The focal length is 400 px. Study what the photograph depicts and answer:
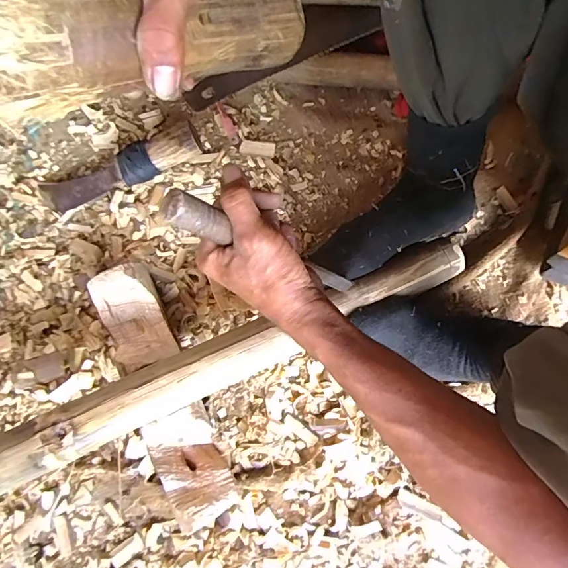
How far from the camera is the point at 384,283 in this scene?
1.535 ft

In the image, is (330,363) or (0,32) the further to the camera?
(330,363)

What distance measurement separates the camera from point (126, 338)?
489 mm

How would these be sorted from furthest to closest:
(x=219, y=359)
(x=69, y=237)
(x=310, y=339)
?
(x=69, y=237)
(x=219, y=359)
(x=310, y=339)

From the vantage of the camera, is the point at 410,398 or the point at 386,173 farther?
the point at 386,173

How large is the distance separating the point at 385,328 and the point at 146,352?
0.899 feet

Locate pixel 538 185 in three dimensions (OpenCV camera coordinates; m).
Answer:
(0.327, -0.126, 0.515)

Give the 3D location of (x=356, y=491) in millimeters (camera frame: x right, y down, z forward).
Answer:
(86, 247, 478)

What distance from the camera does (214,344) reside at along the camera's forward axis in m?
0.435

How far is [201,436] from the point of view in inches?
18.69

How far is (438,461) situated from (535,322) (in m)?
0.342

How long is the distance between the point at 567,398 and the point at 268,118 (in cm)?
51.7

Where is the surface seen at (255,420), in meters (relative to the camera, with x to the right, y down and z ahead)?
(-0.034, 0.166, 0.489)

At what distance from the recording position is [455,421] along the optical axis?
26.2cm

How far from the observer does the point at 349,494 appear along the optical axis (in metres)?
0.478

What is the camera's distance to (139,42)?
224 mm

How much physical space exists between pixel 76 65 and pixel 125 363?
318 mm

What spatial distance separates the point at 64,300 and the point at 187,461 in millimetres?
258

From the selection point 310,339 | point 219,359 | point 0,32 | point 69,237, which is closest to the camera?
point 0,32

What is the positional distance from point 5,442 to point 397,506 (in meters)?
0.421

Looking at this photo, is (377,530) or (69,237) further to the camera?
(69,237)

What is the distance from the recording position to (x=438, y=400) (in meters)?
0.273

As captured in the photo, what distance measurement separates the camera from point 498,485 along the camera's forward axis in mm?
236
